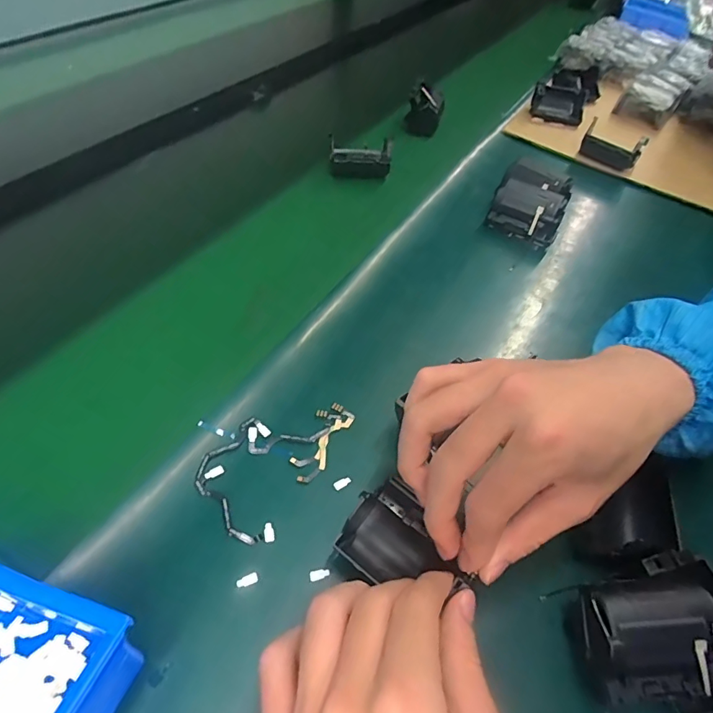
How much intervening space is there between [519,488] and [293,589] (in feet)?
0.460

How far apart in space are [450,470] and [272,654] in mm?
109

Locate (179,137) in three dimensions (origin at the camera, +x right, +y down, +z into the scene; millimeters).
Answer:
(-211, -264, 593)

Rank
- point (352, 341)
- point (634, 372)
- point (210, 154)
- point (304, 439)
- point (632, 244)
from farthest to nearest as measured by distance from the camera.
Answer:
1. point (210, 154)
2. point (632, 244)
3. point (352, 341)
4. point (304, 439)
5. point (634, 372)

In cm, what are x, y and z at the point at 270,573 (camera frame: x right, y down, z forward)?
(-4.6, 11.9, 25.6)

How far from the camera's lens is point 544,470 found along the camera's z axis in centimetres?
18.3

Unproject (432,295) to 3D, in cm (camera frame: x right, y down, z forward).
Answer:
(6.7, -5.2, 40.1)

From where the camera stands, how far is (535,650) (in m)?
0.241

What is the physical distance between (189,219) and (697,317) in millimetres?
586

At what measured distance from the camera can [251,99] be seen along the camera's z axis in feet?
2.084

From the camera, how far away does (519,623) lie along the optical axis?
249 mm

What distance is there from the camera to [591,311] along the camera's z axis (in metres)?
0.402

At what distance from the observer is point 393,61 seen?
1.118 m

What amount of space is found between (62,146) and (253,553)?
94.2 cm

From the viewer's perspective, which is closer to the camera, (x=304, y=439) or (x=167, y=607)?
(x=167, y=607)

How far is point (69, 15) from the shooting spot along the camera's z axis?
1004mm

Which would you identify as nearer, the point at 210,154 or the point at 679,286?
the point at 679,286

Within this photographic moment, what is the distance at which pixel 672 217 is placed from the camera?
1.697ft

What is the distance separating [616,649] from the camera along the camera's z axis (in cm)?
20.7

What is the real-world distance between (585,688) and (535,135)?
0.600 m

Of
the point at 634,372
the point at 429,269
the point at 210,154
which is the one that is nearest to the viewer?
the point at 634,372

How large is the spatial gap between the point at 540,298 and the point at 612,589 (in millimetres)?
258

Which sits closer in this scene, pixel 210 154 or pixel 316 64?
pixel 210 154
